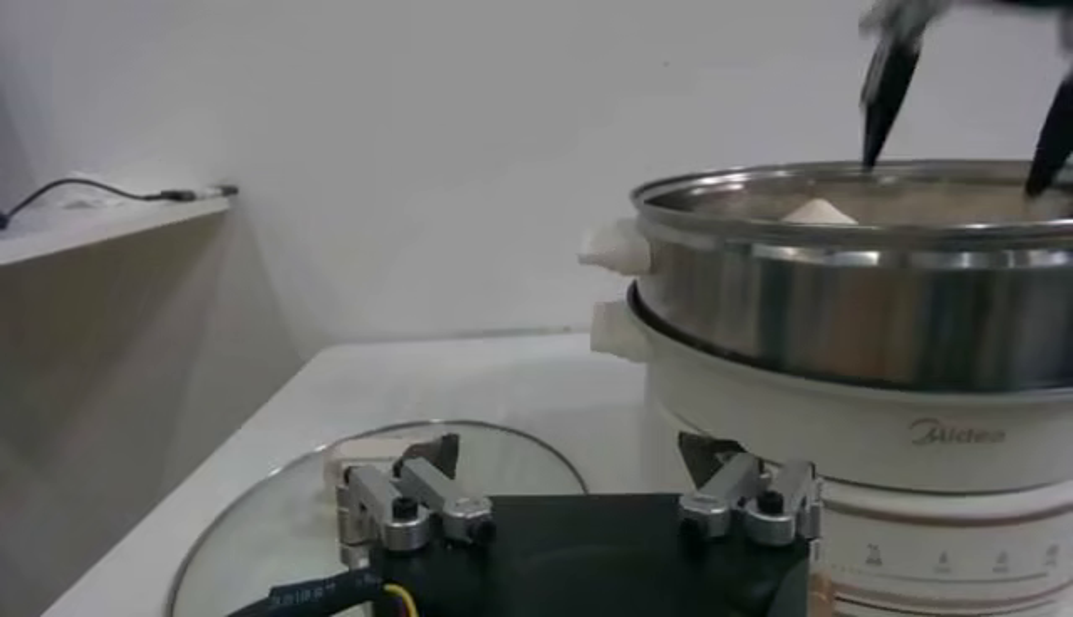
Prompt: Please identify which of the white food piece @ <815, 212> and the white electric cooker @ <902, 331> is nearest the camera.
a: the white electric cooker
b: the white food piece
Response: a: the white electric cooker

